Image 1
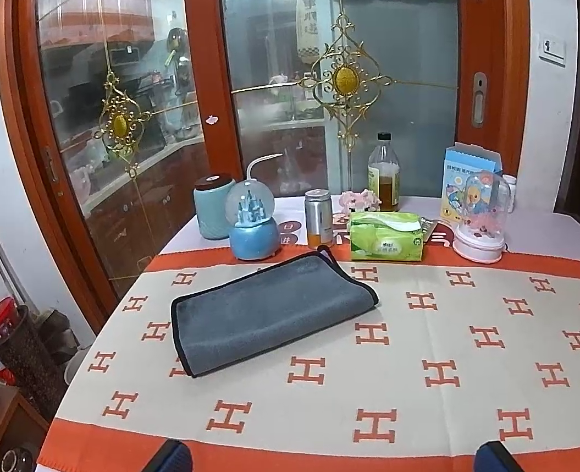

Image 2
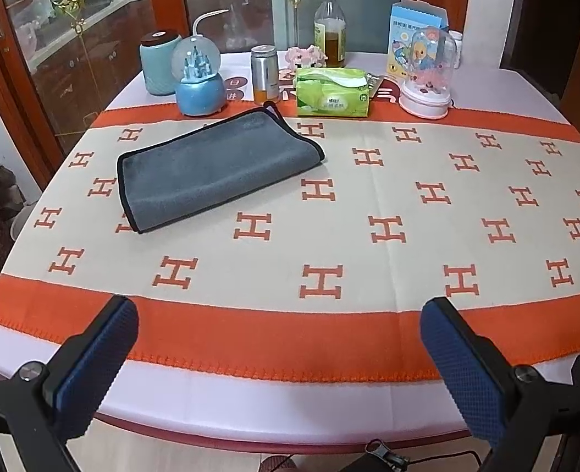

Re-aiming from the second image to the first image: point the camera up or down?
Up.
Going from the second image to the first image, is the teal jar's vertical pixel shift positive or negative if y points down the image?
Positive.
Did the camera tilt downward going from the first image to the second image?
Yes.
